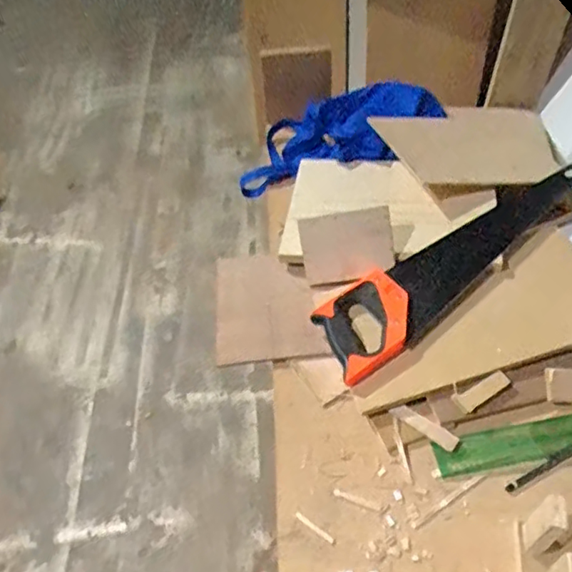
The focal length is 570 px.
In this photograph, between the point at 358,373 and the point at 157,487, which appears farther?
the point at 157,487

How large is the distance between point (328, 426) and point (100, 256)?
1410mm

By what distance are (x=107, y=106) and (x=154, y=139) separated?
0.711ft

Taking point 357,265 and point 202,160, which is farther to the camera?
point 202,160

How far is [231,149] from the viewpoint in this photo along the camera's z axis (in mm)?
2057

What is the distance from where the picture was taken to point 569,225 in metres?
0.84

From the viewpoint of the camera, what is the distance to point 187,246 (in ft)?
6.28

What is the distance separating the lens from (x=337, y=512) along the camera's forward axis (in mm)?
630

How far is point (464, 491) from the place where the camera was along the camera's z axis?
0.64m

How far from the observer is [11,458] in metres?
1.56

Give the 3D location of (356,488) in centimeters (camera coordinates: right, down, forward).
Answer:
(8.1, 23.1, 64.5)

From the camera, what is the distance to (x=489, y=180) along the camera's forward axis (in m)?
0.88

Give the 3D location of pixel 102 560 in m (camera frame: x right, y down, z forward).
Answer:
(-0.435, 0.650, 1.355)

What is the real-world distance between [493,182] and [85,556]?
4.049 ft

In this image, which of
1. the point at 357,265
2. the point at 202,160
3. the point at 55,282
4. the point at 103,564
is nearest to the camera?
the point at 357,265

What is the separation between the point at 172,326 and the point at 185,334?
0.05 m

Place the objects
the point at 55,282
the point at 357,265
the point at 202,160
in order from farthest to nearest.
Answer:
the point at 202,160
the point at 55,282
the point at 357,265

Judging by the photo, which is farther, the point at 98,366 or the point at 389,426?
the point at 98,366

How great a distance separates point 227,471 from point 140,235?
851 millimetres

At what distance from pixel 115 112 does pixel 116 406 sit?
1106 mm

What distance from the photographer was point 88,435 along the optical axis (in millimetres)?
1577

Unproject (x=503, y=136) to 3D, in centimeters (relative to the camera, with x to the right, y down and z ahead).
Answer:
(36.1, -24.7, 93.6)

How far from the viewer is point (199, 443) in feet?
5.03
